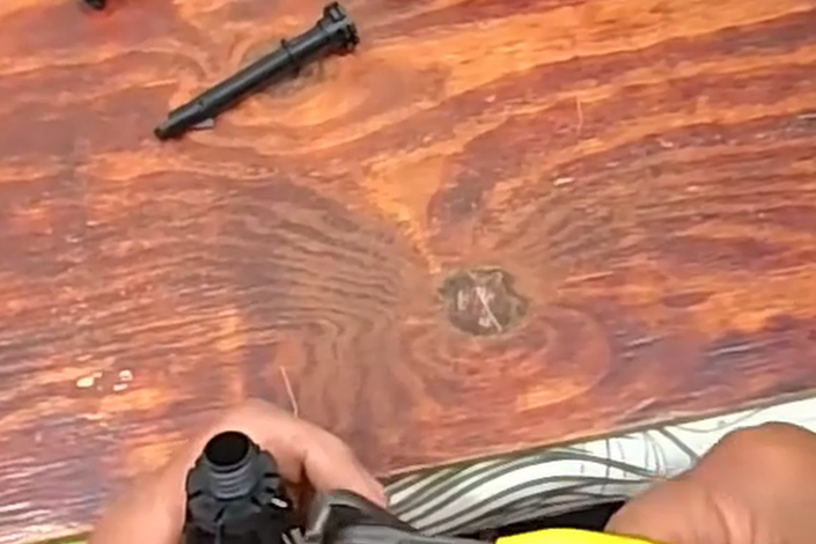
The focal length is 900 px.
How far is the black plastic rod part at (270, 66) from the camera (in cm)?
39.1
